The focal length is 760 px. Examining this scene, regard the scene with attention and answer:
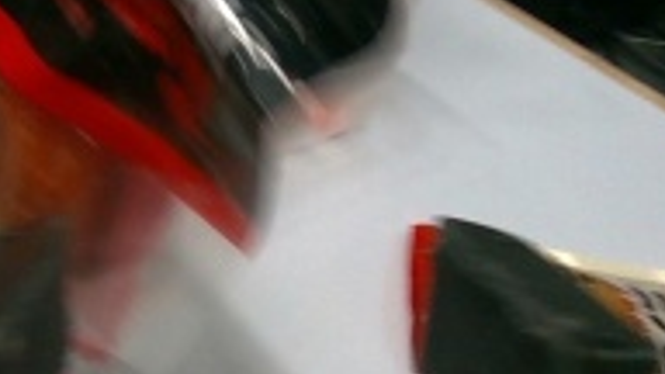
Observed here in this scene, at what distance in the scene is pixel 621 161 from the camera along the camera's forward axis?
452mm

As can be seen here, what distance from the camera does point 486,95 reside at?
0.47m

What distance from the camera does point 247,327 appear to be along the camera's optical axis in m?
0.30

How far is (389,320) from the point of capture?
0.32 meters

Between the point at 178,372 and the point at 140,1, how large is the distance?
186 mm

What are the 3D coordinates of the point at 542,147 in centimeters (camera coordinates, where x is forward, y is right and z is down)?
(44.4, 11.0, -2.1)

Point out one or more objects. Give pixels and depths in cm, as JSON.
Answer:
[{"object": "packet", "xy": [133, 19], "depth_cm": 11.7}]

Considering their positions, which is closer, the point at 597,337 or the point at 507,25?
the point at 597,337

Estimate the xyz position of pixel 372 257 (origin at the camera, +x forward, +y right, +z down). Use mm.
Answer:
(344, 16, 32)

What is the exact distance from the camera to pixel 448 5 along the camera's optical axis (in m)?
0.55

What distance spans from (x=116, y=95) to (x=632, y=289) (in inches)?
11.21

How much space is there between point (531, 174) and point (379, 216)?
0.10 m

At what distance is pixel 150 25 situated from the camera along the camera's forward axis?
115mm

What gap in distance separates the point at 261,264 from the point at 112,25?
21.3 centimetres

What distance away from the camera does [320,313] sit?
31.1cm

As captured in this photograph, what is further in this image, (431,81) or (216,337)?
(431,81)

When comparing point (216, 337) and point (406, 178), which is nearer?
point (216, 337)

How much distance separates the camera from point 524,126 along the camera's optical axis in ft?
1.50
